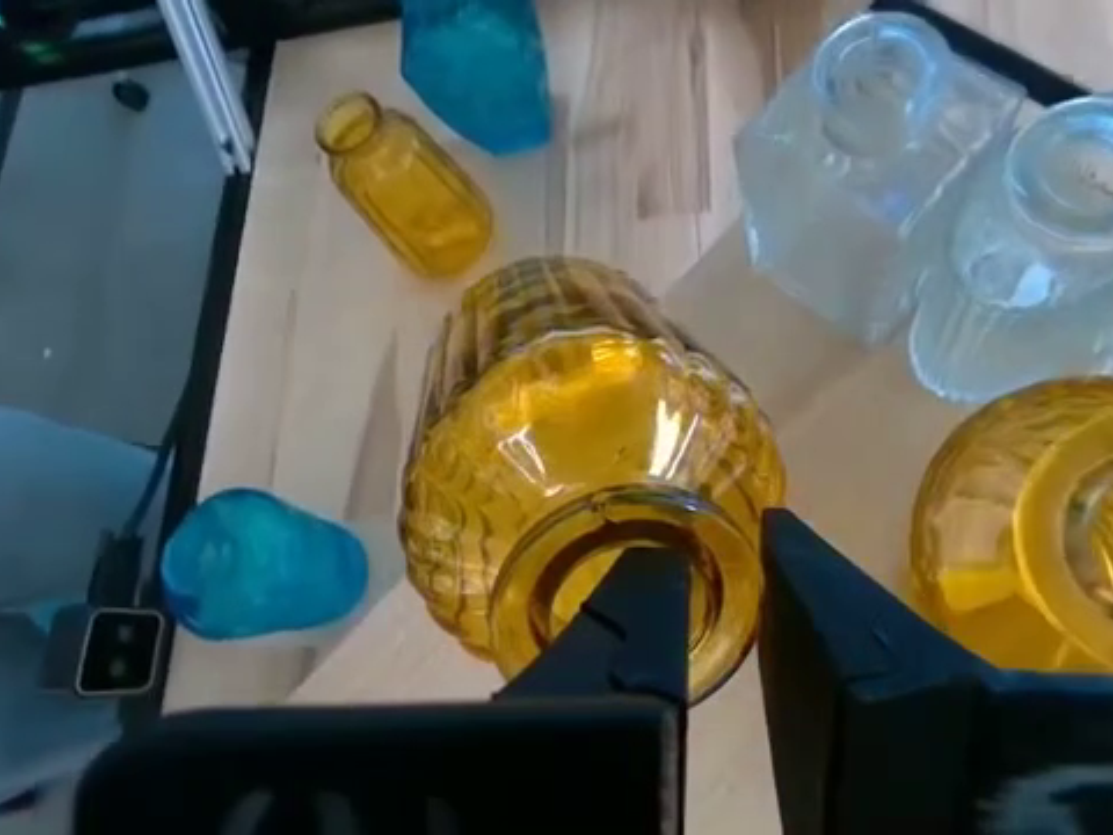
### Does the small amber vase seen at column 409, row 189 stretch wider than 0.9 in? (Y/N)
Y.

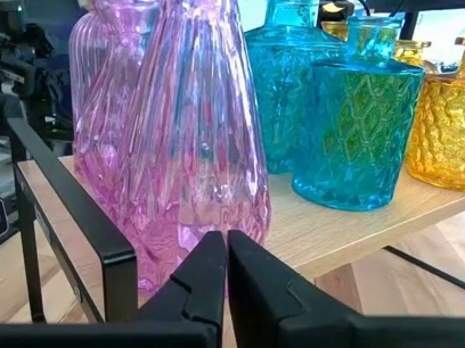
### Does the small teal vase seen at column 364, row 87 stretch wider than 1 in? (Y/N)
Y.

